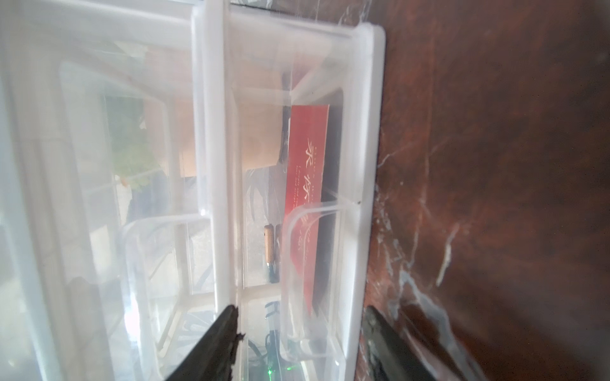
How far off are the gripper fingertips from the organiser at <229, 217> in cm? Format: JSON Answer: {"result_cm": 5.0}
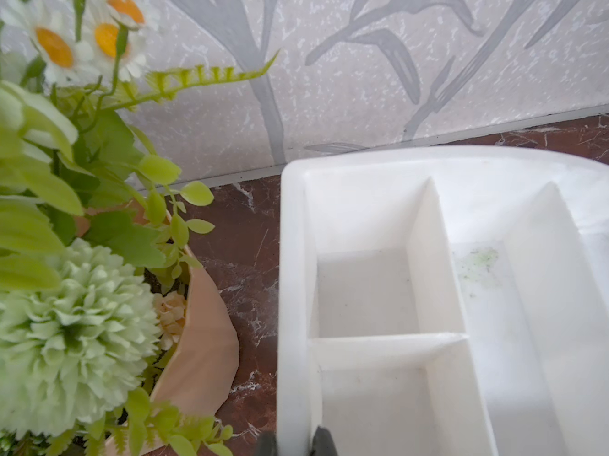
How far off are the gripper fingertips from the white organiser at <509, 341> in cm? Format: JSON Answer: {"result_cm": 11.7}
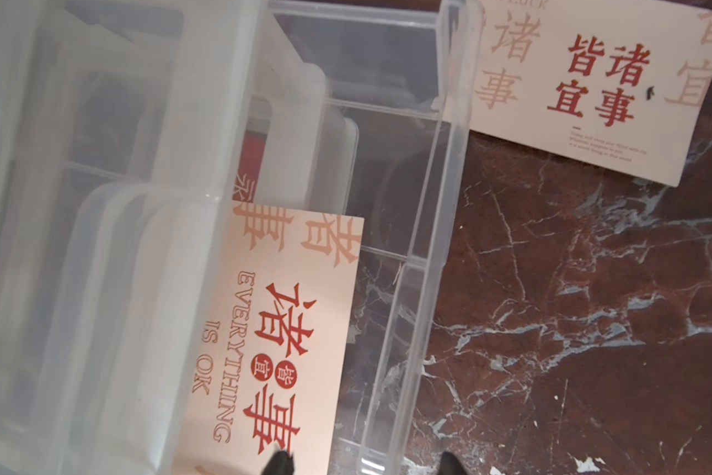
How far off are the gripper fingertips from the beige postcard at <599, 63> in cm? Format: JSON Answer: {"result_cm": 24.6}
